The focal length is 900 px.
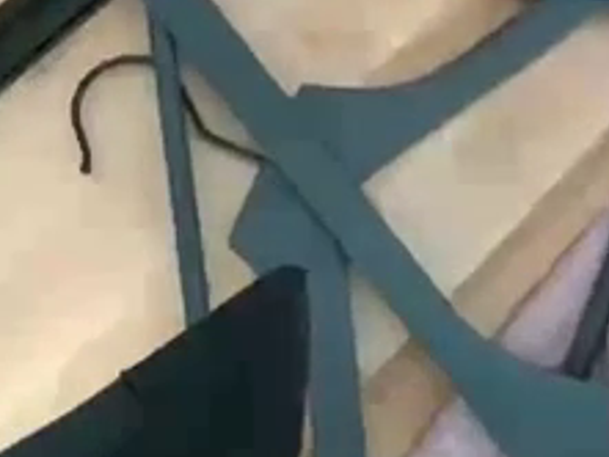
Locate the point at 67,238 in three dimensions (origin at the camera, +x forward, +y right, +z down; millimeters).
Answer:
(373, -95, 3)

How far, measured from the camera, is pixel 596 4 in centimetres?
37.7

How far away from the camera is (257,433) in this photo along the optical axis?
0.262ft

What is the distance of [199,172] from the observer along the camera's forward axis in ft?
1.234

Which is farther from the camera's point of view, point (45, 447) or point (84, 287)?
point (84, 287)

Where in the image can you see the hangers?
(362, 207)

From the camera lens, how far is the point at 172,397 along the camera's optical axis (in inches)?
2.85

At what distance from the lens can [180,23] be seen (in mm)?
377

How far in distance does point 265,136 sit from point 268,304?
284 millimetres

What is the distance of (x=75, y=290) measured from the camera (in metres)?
0.370

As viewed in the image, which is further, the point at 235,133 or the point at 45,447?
the point at 235,133

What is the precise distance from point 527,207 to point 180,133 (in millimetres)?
150

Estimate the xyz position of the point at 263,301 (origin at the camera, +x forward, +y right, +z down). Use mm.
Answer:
(94, -4, 7)

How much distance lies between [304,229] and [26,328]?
0.116m

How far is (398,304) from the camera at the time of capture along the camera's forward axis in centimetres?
35.4

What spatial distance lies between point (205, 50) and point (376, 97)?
0.245ft

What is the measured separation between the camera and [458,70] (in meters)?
0.380
